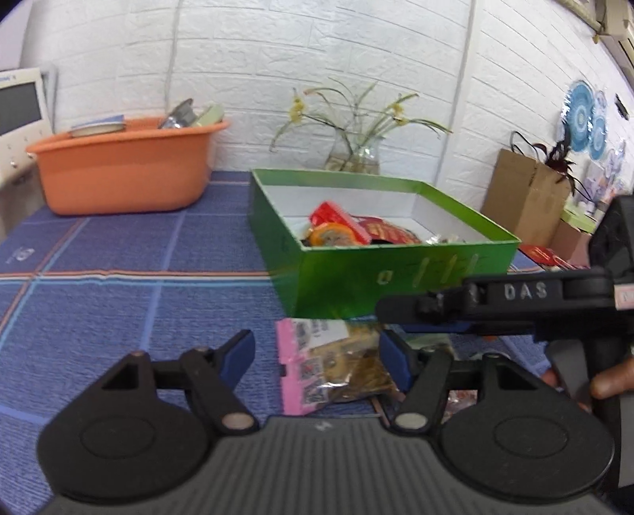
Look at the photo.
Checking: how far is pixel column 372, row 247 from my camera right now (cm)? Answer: ~20.9 centimeters
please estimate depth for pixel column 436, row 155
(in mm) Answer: ~692 millimeters
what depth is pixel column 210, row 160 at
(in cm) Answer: ~39.2 centimeters
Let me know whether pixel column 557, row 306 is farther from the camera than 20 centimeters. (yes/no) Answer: no
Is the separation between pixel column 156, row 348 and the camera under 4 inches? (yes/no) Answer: no
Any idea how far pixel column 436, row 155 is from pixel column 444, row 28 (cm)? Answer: ~34.8 centimeters
